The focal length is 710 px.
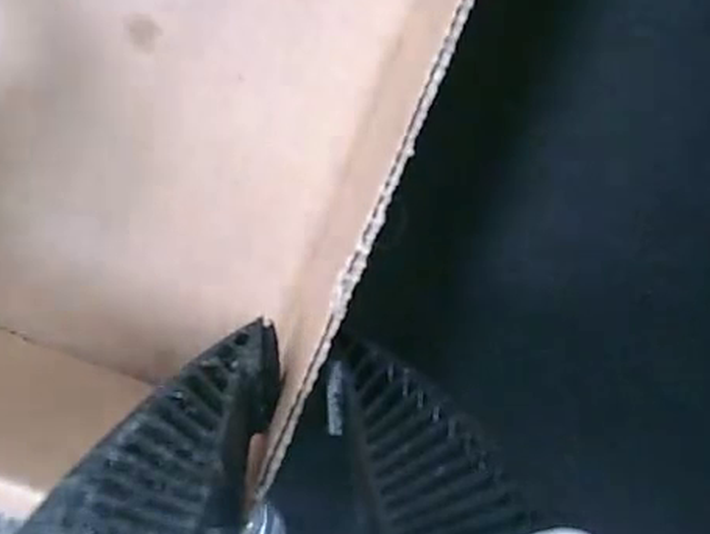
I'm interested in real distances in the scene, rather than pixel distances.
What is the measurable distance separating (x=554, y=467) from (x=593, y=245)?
0.050 meters

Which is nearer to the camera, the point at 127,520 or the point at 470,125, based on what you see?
the point at 127,520

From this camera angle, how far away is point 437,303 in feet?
0.510

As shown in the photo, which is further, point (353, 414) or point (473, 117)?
point (473, 117)

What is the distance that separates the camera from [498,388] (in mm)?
157

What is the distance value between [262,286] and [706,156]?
0.331ft

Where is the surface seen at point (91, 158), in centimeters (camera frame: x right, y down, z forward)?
(-5.8, -2.4, 15.6)

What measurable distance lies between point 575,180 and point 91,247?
0.108 metres

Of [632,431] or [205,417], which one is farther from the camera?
[632,431]

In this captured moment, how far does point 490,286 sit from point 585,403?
34 millimetres

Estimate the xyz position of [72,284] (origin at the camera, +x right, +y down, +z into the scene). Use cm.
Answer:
(-6.3, 0.4, 15.8)

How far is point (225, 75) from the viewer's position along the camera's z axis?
15.3 centimetres

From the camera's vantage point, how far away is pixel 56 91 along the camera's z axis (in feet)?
0.507

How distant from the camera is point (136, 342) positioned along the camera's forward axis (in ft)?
0.521

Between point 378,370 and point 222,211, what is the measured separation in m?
0.059

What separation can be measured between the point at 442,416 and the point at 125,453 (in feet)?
0.150

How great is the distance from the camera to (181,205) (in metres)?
0.157

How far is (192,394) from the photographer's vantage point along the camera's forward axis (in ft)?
0.366

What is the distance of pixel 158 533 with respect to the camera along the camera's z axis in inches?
3.40

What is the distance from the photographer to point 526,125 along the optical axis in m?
0.153

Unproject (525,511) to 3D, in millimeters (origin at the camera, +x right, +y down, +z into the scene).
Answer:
(22, 31, 91)
